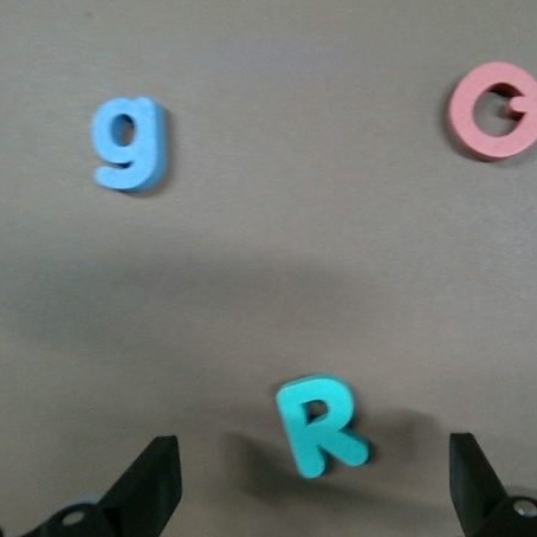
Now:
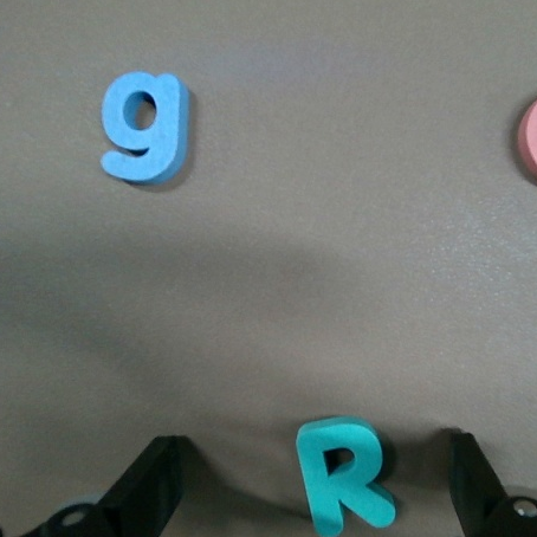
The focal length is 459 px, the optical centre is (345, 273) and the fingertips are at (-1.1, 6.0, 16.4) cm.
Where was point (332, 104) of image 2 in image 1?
[284, 107]
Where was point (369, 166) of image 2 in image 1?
[321, 157]
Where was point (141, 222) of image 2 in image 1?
[134, 224]
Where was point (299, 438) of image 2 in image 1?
[279, 395]
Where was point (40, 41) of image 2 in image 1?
[33, 80]
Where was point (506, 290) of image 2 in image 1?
[450, 252]
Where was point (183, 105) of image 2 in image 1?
[159, 122]
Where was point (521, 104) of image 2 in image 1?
[447, 88]
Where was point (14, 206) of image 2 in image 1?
[30, 219]
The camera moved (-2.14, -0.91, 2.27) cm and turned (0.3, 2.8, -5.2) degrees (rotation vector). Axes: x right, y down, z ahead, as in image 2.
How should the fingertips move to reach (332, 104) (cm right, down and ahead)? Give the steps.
Same point in image 1: (284, 107)
Lens distortion: small
Corrected for the turn = (284, 107) rotated by (-0.3, -2.8, 5.2) degrees = (277, 103)
Disparity in x = 277 − 332 = -55 px
Pixels from centre = 277 − 345 = -68 px
Depth = (focal length × move right − pixels from centre × move ahead) / disparity = (459 × (-2.14) − (-68) × 2.27) / (-55) = (-982.26 − (-154.36)) / (-55) = -827.9 / (-55) = 15.1 cm
Right of the camera = (x − centre x) × depth / focal length = (332 − 345) × 15.1 / 459 = -0.4 cm
Down from the camera = (y − centre y) × depth / focal length = (104 − 273) × 15.1 / 459 = -5.6 cm
Offset = (right, down, depth) − fingertips = (-0.4, -5.6, 15.1) − (-1.1, 6.0, 16.4) = (0.7, -11.6, -1.3) cm
Between the fingers? no
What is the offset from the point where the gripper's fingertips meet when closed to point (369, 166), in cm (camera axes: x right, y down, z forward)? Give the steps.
Same point in image 1: (321, 157)
Lens distortion: small
Corrected for the turn = (321, 157) rotated by (-0.3, -2.8, 5.2) degrees = (309, 156)
Disparity in x = 309 − 369 = -60 px
Pixels from centre = 309 − 345 = -36 px
Depth = (focal length × move right − pixels from centre × move ahead) / disparity = (459 × (-2.14) − (-36) × 2.27) / (-60) = (-982.26 − (-81.72)) / (-60) = -900.54 / (-60) = 15.0 cm
Right of the camera = (x − centre x) × depth / focal length = (369 − 345) × 15.0 / 459 = 0.8 cm
Down from the camera = (y − centre y) × depth / focal length = (166 − 273) × 15.0 / 459 = -3.5 cm
Offset = (right, down, depth) − fingertips = (0.8, -3.5, 15.0) − (-1.1, 6.0, 16.4) = (1.9, -9.5, -1.4) cm
Between the fingers? no
